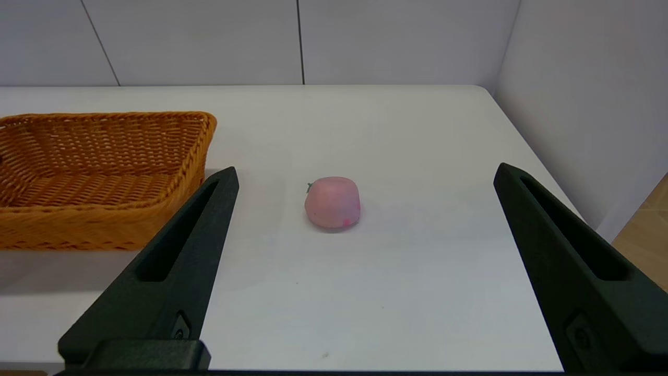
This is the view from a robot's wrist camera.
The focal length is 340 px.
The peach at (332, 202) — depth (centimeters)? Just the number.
38.1

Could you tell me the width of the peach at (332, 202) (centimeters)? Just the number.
6.5

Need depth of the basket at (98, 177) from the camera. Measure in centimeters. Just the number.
47.9

